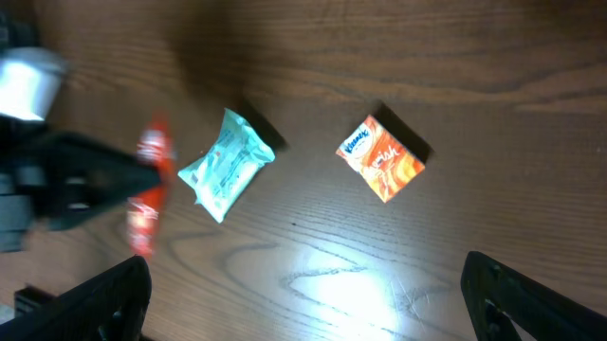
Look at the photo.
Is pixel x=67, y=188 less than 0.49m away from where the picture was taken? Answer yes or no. Yes.
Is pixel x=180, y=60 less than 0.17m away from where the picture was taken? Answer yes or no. No.
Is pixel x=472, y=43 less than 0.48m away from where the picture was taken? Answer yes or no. Yes.
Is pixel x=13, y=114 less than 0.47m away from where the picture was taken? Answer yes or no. Yes.
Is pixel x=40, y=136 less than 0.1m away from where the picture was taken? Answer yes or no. No.
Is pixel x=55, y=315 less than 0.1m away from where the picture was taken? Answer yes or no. Yes.
